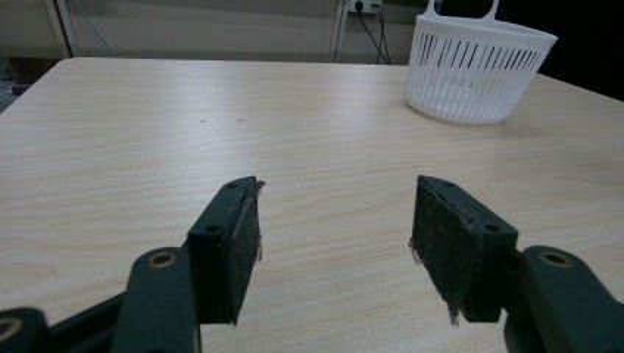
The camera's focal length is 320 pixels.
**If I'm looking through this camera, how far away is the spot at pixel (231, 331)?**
Around 5.2 inches

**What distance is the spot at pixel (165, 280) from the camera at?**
Around 2.4 inches

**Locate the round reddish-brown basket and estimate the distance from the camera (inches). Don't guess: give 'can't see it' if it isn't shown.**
can't see it

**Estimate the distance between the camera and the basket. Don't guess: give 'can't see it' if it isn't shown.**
Around 12.5 inches

